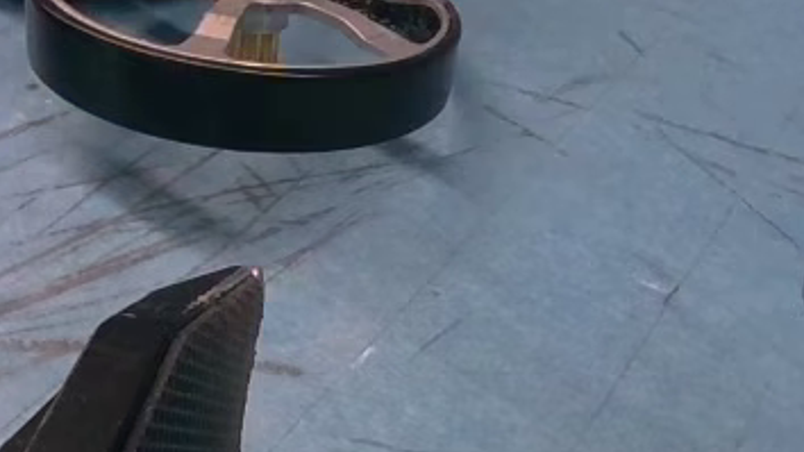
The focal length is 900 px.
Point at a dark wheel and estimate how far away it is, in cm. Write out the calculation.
Location: (291, 73)
Opposite edges: (29, 23), (452, 58)
Span in pixels = √((452 − 29)² + (58 − 23)²) = 424 px
Actual span ≈ 7.8 cm
Depth = focal length × actual span ÷ span in pixels = 900 × 7.8 ÷ 424 = 16.6 cm
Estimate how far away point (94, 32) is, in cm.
15.1
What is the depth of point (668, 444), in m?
0.146
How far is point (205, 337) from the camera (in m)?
0.085
